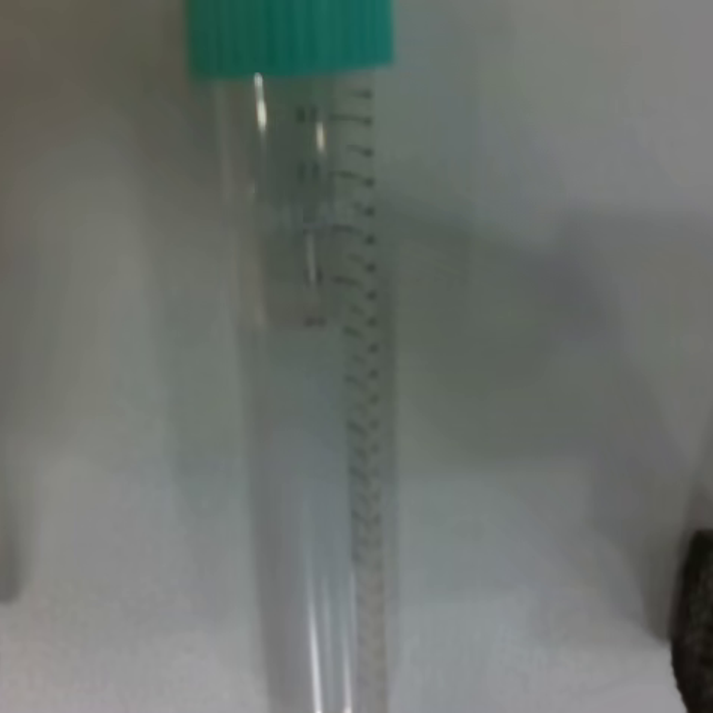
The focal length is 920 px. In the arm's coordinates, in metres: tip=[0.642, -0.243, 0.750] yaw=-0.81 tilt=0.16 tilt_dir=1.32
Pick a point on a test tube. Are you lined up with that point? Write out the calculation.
Test tube: pixel (312, 379)
Where the gripper would land: (327, 541)
Offset right in the image ≈ -0.002 m
Offset up in the image ≈ 0.024 m
Image right, in the arm's axes = (cos(yaw), sin(yaw)) = (cos(-0.81), sin(-0.81)) = (0.689, -0.724)
Image up, in the arm's axes = (-sin(yaw), cos(yaw)) = (0.724, 0.689)
Move = offset right * image right + offset up * image up = -0.002 * (0.689, -0.724) + 0.024 * (0.724, 0.689) = (0.016, 0.018) m
Goal = tip + move = (0.642, -0.243) + (0.016, 0.018) = (0.658, -0.225) m
Distance to move = sqrt(0.016^2 + 0.018^2) = 0.024 m
Lined up (within 0.02 m)? 0.024 >= 0.02, so no
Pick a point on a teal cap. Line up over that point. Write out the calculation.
Teal cap: pixel (290, 32)
Where the gripper would land: (327, 541)
Offset right in the image ≈ -0.005 m
Offset up in the image ≈ 0.069 m
Image right, in the arm's axes = (cos(yaw), sin(yaw)) = (cos(-0.81), sin(-0.81)) = (0.689, -0.724)
Image up, in the arm's axes = (-sin(yaw), cos(yaw)) = (0.724, 0.689)
Move = offset right * image right + offset up * image up = -0.005 * (0.689, -0.724) + 0.069 * (0.724, 0.689) = (0.047, 0.051) m
Goal = tip + move = (0.642, -0.243) + (0.047, 0.051) = (0.689, -0.192) m
Distance to move = sqrt(0.047^2 + 0.051^2) = 0.069 m
Already lined up (within 0.02 m)? 0.069 >= 0.02, so no
